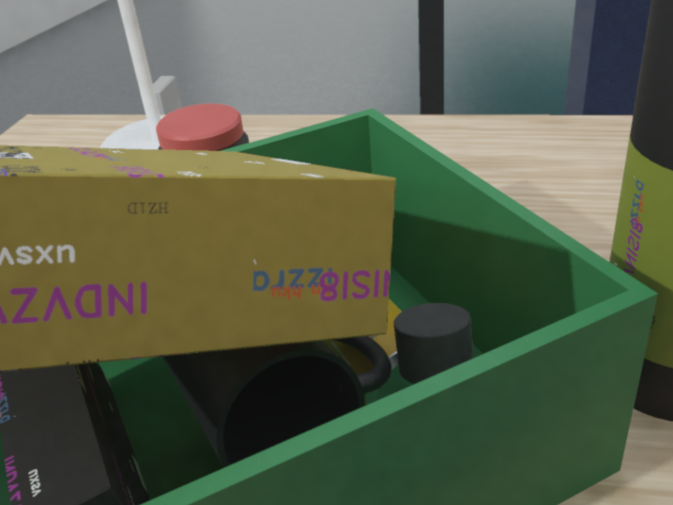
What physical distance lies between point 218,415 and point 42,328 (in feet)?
0.320

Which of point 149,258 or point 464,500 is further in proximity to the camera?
point 464,500

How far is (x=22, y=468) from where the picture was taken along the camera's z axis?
0.301 meters

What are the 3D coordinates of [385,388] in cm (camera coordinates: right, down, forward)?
(2.7, 7.5, 39.9)

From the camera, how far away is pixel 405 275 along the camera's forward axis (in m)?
0.536

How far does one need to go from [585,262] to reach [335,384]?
0.135 meters

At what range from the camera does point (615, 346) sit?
32.4cm

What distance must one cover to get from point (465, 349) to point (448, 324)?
0.050 feet

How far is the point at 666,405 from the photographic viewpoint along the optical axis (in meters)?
0.406

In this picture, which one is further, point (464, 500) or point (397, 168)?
point (397, 168)

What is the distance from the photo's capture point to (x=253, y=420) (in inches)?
15.23

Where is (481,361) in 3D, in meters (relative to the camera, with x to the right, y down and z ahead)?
(0.059, 0.044, 0.292)

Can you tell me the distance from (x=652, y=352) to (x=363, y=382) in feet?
0.539

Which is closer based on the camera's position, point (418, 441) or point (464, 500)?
point (418, 441)

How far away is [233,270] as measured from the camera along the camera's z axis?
0.854 feet

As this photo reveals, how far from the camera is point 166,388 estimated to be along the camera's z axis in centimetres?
46.4

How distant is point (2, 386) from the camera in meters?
0.345
